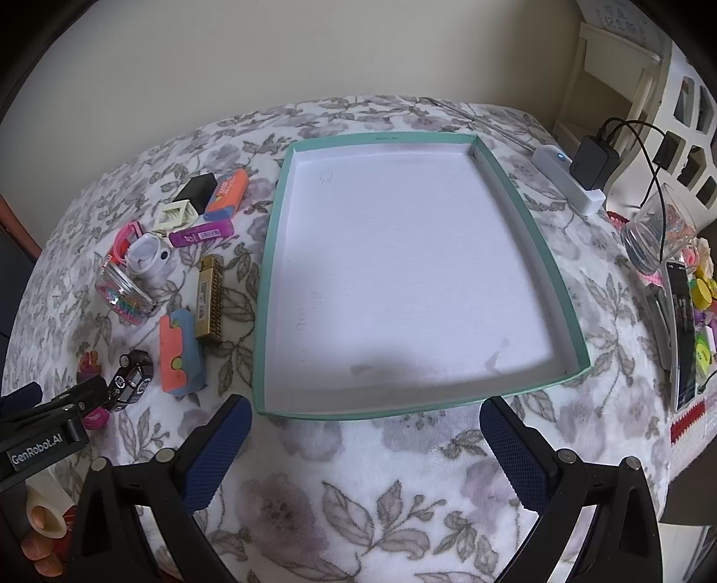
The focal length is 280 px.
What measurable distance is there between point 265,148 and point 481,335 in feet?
1.190

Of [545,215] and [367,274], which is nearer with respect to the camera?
[367,274]

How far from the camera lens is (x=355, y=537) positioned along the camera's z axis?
13.8 cm

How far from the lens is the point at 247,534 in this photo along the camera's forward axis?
0.138 meters

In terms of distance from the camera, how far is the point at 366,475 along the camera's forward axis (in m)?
0.159

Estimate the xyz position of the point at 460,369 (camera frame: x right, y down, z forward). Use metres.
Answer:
(0.068, 0.038, 0.184)

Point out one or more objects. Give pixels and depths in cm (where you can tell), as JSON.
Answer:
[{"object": "glass jar", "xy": [659, 233]}, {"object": "white power strip", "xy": [569, 180], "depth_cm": 24.7}, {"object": "phone", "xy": [684, 345]}, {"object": "teal tray", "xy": [556, 287], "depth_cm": 18.6}]

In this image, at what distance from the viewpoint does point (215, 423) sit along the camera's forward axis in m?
0.080

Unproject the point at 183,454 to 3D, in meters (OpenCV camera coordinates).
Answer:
(-0.054, 0.041, 0.062)

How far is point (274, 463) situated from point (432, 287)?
0.575 feet

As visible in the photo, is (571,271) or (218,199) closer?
(571,271)

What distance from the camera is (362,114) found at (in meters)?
0.355

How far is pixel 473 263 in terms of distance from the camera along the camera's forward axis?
22.0 centimetres

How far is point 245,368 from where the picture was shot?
0.640 ft

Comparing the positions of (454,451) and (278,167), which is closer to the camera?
(454,451)

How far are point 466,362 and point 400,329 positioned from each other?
54 mm

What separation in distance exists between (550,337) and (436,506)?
6.13 inches

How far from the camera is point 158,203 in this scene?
0.999ft
